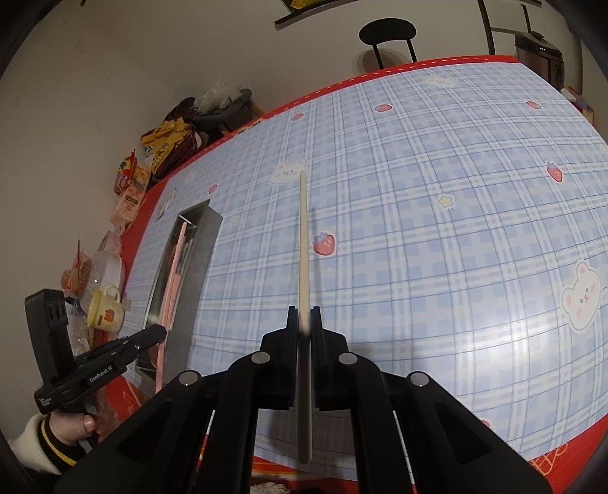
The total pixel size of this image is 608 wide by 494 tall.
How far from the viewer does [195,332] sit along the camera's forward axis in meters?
0.283

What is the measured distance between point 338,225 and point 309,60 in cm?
112.3

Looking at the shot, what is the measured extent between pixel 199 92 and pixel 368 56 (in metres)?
0.936

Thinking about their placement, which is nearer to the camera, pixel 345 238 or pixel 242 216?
pixel 345 238

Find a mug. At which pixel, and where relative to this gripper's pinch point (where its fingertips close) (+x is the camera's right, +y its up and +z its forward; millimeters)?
(106, 312), offset (-448, -100, 253)

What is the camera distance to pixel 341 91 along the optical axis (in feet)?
1.282

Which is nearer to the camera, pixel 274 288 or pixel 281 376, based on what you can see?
pixel 281 376

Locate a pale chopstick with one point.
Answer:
[303,242]

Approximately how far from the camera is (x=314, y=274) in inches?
9.25

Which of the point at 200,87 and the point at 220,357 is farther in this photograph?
the point at 200,87

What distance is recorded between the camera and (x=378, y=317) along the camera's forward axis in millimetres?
184

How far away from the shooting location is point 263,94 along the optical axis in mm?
1059

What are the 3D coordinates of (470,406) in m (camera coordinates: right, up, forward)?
(0.126, -0.115, 0.112)

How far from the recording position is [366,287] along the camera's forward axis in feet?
0.663

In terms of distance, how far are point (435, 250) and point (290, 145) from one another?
11.62 inches

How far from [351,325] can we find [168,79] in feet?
4.972

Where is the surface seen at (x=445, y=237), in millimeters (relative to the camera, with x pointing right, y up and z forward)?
(129, 14, 183)

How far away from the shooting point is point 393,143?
0.261 m

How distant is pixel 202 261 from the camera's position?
0.319m
